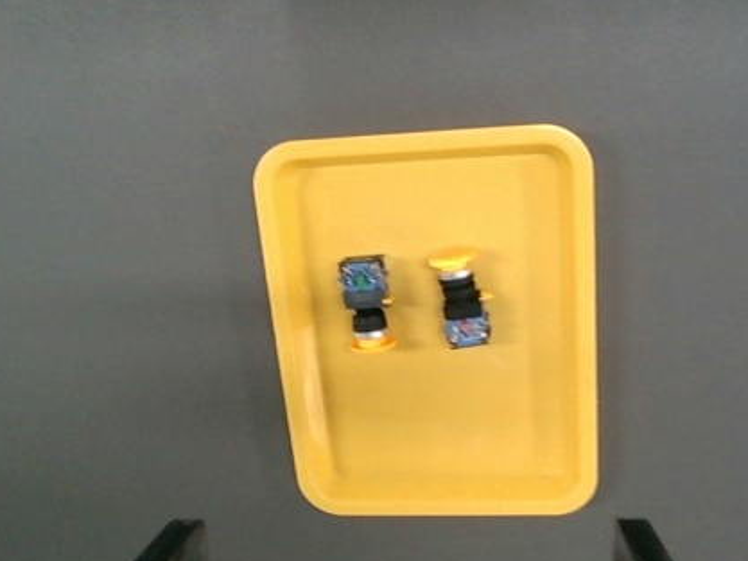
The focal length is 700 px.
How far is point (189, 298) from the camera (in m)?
0.624
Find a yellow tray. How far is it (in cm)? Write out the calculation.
Pixel: (438, 468)
Edges: (423, 133), (431, 515)
Span in pixels = √((431 - 423)² + (515 - 133)²) = 382 px
True span ≈ 33.7 cm
Distance = focal length × true span / span in pixels = 700 × 33.7 / 382 = 61.8 cm
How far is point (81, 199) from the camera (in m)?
0.610
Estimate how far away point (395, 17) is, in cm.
53.8
